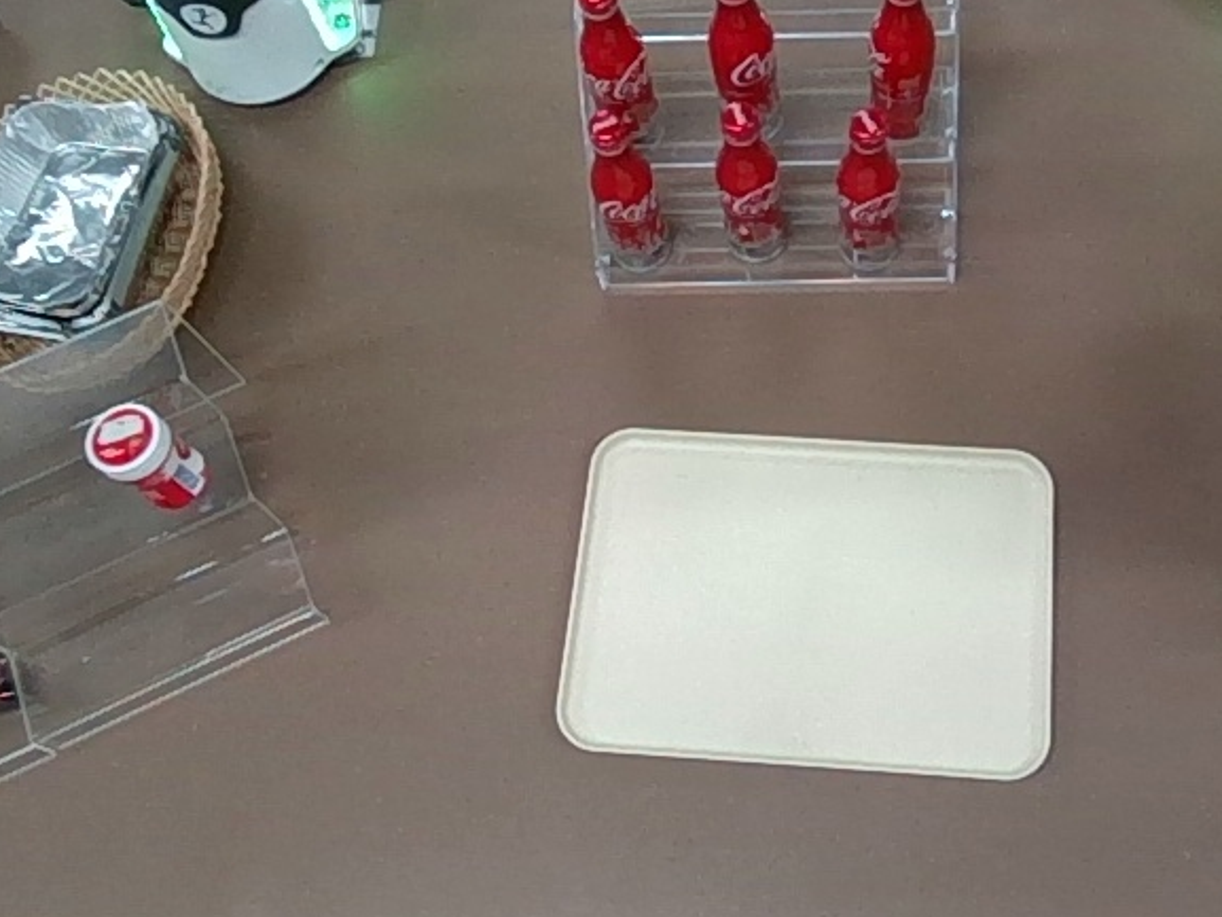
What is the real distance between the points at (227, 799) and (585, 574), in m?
0.315
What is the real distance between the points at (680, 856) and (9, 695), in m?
0.541
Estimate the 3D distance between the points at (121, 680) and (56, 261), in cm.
36.8
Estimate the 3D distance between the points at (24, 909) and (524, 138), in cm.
74.2
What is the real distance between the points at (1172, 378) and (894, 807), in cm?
42.0
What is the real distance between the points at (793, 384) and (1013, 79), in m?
0.360
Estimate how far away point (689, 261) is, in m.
1.204
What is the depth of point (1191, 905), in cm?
99.3
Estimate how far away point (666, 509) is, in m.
1.123
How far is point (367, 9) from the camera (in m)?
1.331
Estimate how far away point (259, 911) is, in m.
1.016
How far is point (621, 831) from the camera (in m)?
1.027
